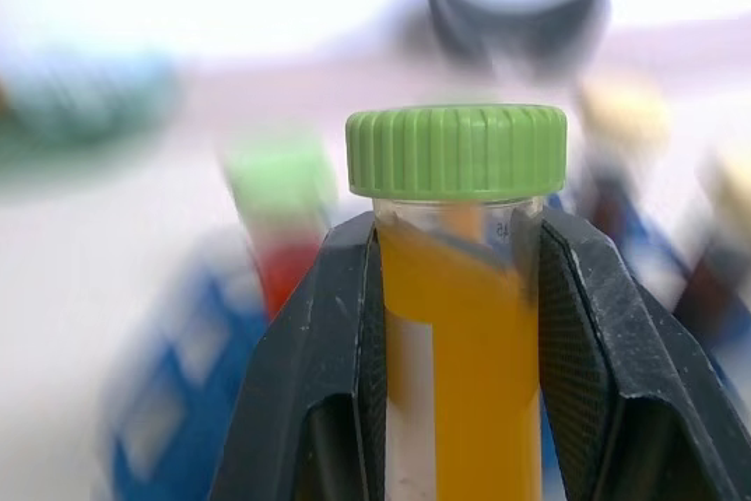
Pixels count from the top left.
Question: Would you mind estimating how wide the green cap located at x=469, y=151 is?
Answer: 12 millimetres

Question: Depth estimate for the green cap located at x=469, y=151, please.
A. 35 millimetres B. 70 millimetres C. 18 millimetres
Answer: B

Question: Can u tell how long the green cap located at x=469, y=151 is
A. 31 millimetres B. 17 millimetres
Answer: A

